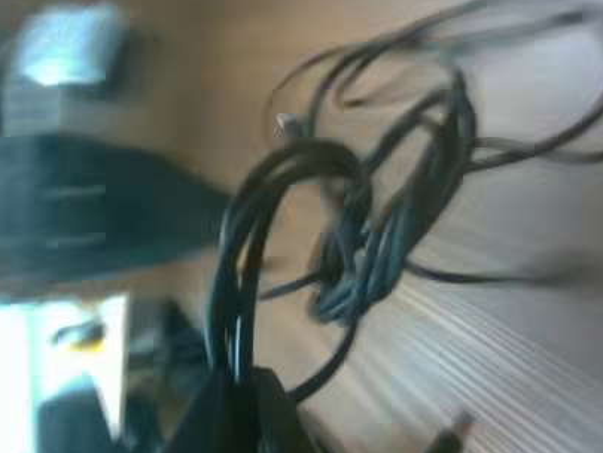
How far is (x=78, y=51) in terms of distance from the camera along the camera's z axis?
21.6 centimetres

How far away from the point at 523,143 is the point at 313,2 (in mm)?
315

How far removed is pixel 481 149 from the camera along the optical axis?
365 millimetres

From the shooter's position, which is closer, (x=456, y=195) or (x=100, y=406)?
(x=456, y=195)

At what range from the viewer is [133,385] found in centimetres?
245.6

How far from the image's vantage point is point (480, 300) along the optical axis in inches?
14.55

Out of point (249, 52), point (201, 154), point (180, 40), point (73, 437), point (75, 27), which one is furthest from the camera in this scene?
point (73, 437)

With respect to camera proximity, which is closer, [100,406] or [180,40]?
[180,40]

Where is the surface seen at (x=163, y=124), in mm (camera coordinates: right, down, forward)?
(-243, -179, 818)

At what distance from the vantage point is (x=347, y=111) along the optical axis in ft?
1.529

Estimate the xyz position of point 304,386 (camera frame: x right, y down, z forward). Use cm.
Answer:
(0.2, 18.6, 57.2)

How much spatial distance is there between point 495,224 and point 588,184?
0.067 meters

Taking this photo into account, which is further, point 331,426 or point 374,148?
point 331,426

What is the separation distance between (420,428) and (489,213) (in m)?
0.190

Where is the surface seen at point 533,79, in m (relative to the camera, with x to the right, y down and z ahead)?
(0.150, -0.096, 0.330)

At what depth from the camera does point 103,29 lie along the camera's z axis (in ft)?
0.716

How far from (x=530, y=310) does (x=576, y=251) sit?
5.0 centimetres

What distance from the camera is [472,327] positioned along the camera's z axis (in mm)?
375

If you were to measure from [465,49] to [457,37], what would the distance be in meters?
0.014

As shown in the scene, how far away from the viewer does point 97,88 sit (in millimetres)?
224

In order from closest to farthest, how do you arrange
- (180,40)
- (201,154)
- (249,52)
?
1. (249,52)
2. (180,40)
3. (201,154)

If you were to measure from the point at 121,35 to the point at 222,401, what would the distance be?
0.674 ft

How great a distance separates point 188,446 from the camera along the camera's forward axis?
6.2cm
